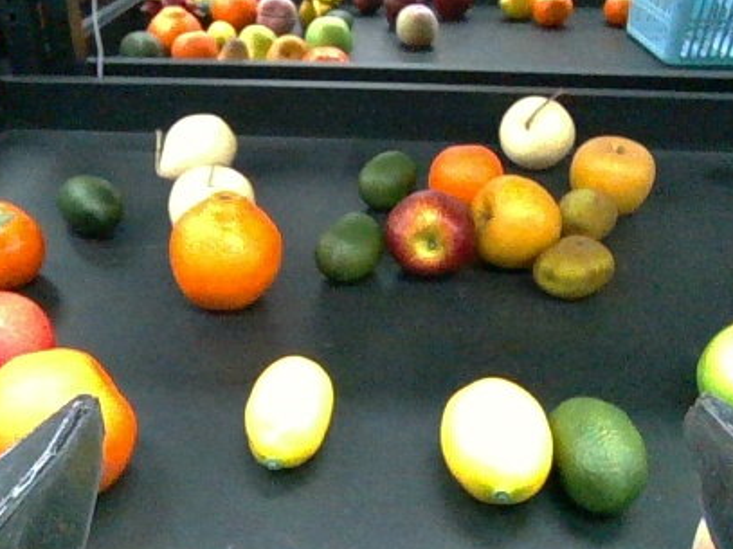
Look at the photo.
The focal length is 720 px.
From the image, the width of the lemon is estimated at 7.0 cm.
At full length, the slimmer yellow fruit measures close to 8.3 cm.
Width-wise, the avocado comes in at 5.6 cm.
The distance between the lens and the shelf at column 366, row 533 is 44.2 cm.
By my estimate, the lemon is 43.9 cm from the camera.
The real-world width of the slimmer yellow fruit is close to 5.9 cm.
